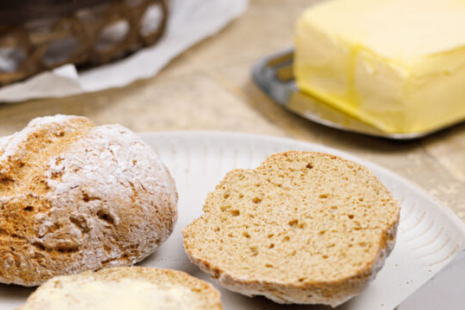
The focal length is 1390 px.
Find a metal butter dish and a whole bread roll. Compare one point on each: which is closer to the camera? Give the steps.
Metal butter dish: pixel (310, 105), depth: about 69.3 cm
Whole bread roll: pixel (54, 202), depth: about 53.0 cm
Compare the depths: 53.0 < 69.3
Answer: whole bread roll
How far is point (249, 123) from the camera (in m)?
0.700
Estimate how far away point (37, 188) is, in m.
0.536
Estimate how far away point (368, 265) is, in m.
0.500
